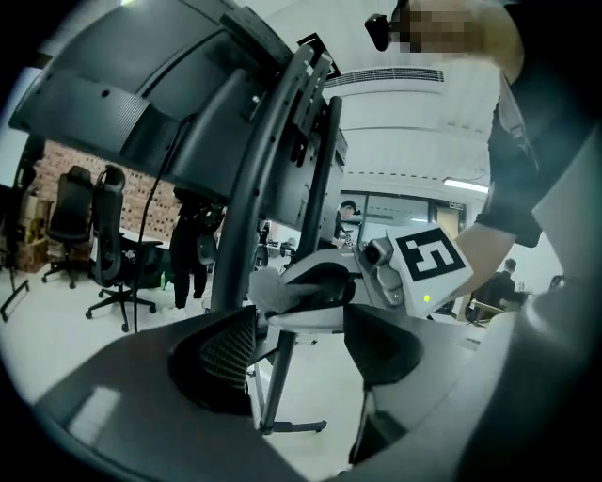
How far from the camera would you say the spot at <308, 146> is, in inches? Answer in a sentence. In this image, the depth of the spot at <308, 146> is roughly 17.4 inches.
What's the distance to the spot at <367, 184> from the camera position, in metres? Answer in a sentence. The camera is separated from the spot at <367, 184> by 3.413 metres.
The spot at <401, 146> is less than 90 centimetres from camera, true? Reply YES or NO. NO.
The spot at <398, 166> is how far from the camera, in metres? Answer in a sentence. From the viewpoint of this photo, the spot at <398, 166> is 2.519 metres away.
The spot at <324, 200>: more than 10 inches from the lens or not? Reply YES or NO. YES.
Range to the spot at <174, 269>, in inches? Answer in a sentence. The camera is separated from the spot at <174, 269> by 40.8 inches.
